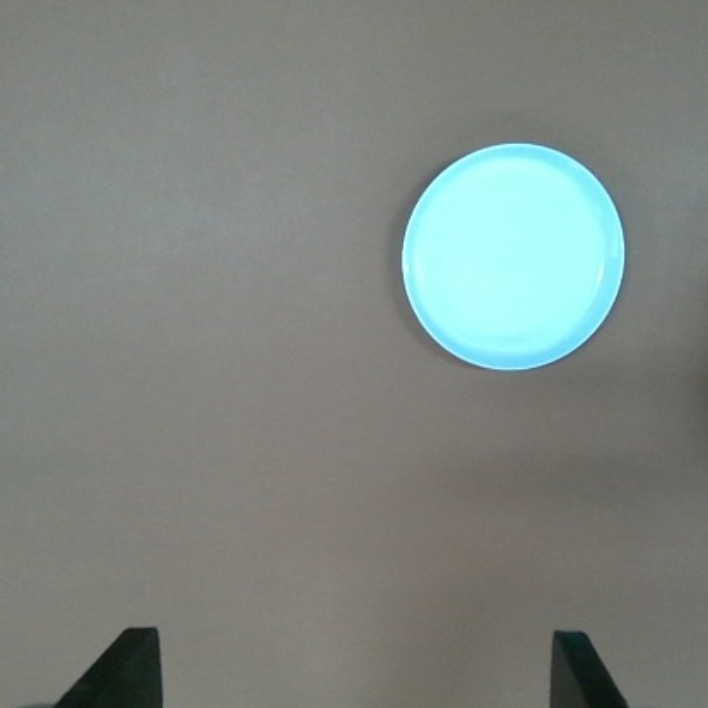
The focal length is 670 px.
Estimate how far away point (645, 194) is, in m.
0.56
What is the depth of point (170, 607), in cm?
64.4
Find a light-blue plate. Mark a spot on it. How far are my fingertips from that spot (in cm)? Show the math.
Where the fingertips would meet: pixel (355, 668), depth ≈ 16.4 cm
Light-blue plate: pixel (515, 231), depth ≈ 56.2 cm
Ahead = object depth - fingertip depth = 56.2 - 16.4 = 39.8 cm
Right of the fingertips ≈ 11.1 cm
Down from the fingertips ≈ -22.0 cm
Straight-line distance = √(ahead² + right² + down²) = √(39.8² + 11.1² + (-22.0)²) = 46.8 cm
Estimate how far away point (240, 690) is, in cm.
66.2
